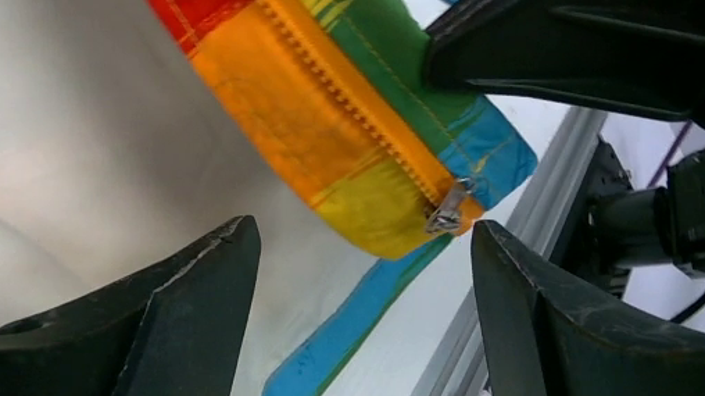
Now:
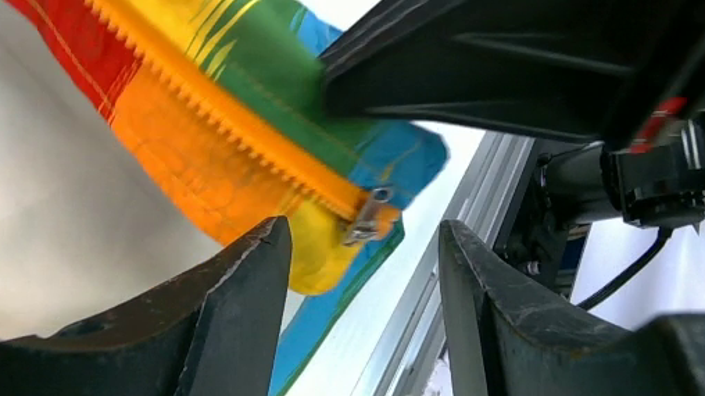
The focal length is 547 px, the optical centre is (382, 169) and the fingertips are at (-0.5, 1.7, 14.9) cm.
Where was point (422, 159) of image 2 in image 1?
[514, 156]
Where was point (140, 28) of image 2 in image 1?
out of view
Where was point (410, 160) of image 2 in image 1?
[502, 155]
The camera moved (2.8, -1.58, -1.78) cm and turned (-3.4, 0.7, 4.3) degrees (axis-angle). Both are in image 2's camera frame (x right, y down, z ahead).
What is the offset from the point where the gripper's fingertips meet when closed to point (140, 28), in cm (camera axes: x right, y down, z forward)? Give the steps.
Match in image 1: out of view, so can't triangulate
Estimated depth ≈ 14.1 cm
Right of the camera = (x − centre x) × depth / focal length = (140 − 382) × 14.1 / 547 = -6.2 cm
Down from the camera = (y − centre y) × depth / focal length = (28 − 169) × 14.1 / 547 = -3.6 cm
Offset = (right, down, depth) − fingertips = (-6.2, -3.6, 14.1) − (-0.5, 1.7, 14.9) = (-5.7, -5.3, -0.8) cm
Between the fingers? no
